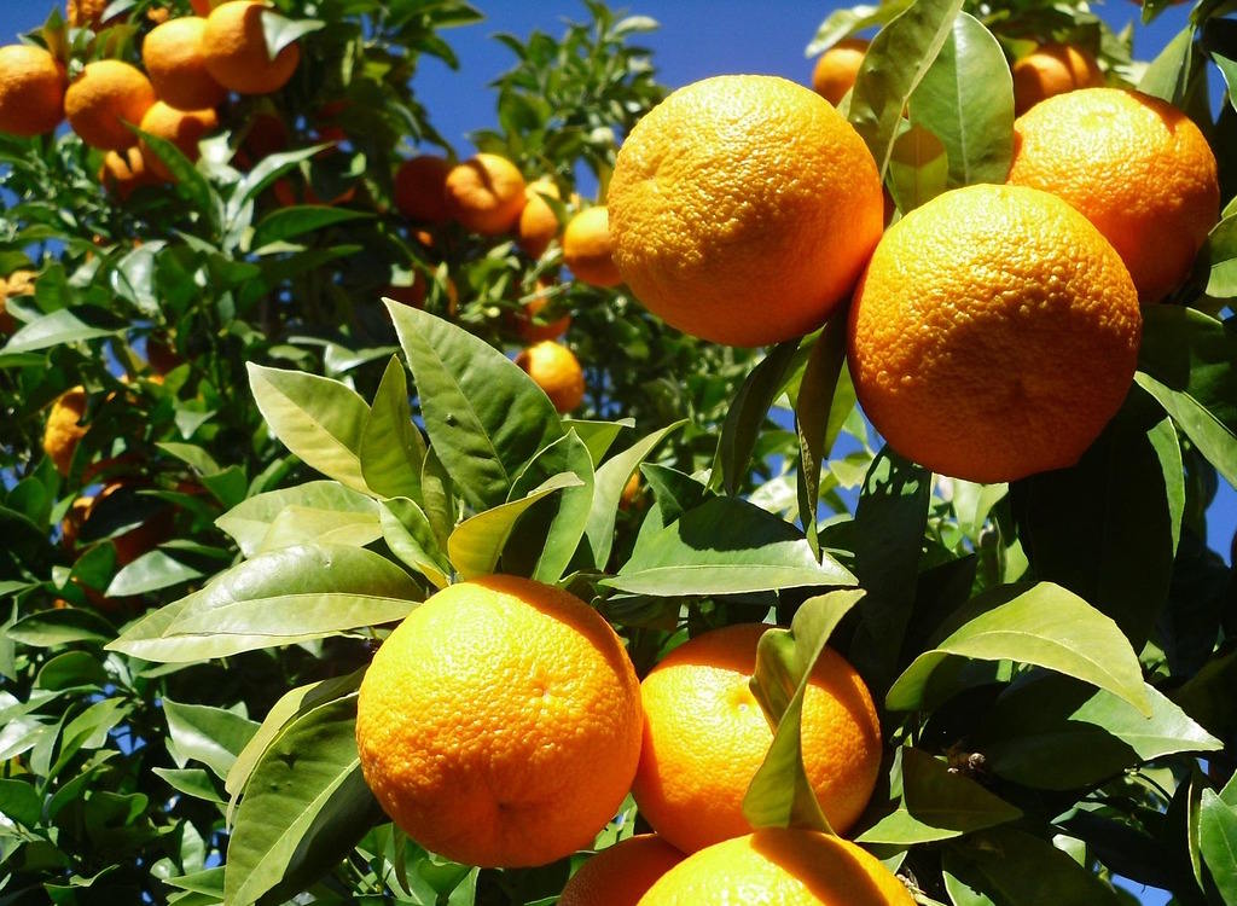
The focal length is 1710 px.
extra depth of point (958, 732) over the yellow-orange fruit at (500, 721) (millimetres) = 68
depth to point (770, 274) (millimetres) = 444
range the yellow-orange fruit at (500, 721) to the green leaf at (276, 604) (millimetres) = 75
